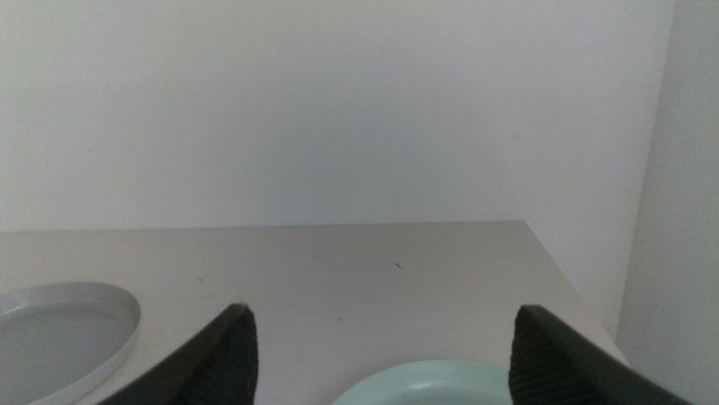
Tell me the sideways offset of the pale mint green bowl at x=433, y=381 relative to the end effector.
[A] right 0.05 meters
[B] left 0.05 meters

A

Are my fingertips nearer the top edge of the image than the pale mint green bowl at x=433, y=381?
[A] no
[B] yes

B

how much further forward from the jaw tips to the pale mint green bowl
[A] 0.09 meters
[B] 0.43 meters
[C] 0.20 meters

C

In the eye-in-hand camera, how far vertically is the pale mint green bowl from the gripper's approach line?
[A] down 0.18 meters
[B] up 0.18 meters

A

